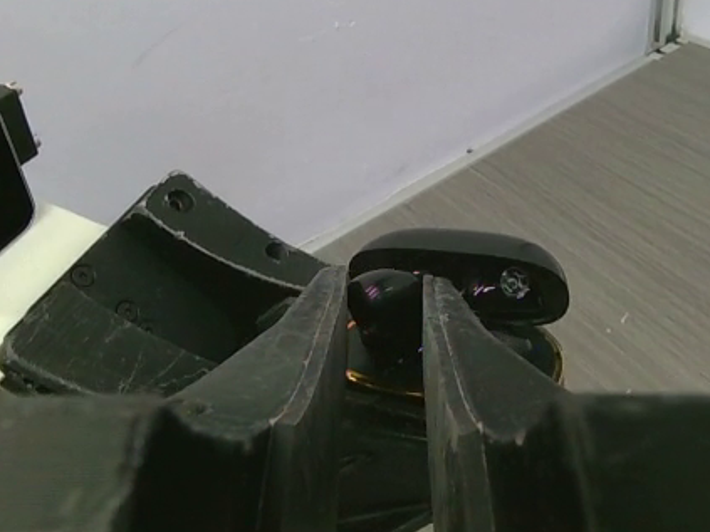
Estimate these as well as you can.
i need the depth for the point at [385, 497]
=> Approximately 16.5 centimeters.
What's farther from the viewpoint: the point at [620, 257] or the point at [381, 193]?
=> The point at [381, 193].
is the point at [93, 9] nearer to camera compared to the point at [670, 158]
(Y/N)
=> Y.
